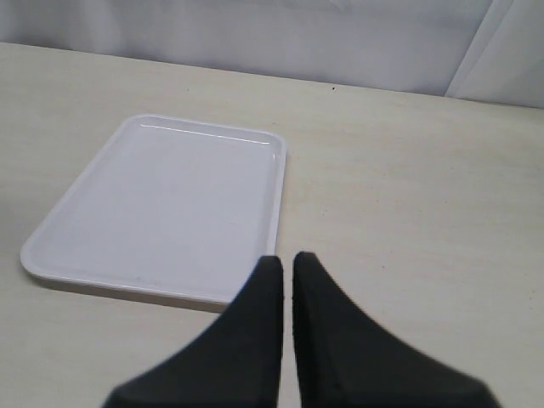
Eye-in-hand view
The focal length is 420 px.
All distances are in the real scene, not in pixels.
Going straight from point <417, 280> to point <422, 159> covers twenty-one centimetres.
Going straight from point <403, 213> to point <487, 189> covers thirteen centimetres.
Going straight from point <128, 211> to point <459, 314> covers thirty centimetres.
Of the pair point <459, 314> and point <422, 159>, the one farther out is point <422, 159>.
The camera is separated from point <116, 103> by fifty-seven centimetres.
Along the camera's viewing axis, point <417, 280> is thirty-seven centimetres out.
